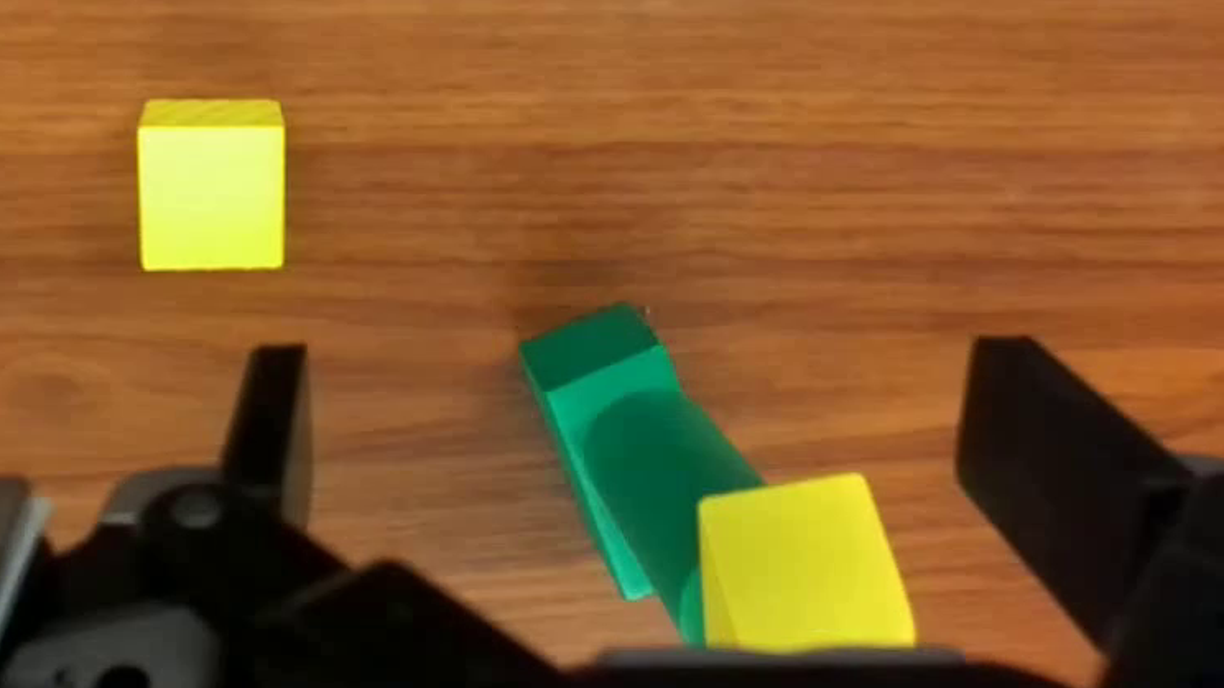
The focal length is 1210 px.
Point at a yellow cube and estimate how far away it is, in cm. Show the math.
Location: (209, 137)
Endpoints: (210, 101), (210, 269)
Apparent size = 269 − 101 = 168 px
Real size ≈ 3.5 cm
Distance = focal length × real size ÷ apparent size = 1210 × 3.5 ÷ 168 = 25.2 cm
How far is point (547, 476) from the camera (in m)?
0.309
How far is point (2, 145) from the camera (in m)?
0.266
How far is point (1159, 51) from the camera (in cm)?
29.5
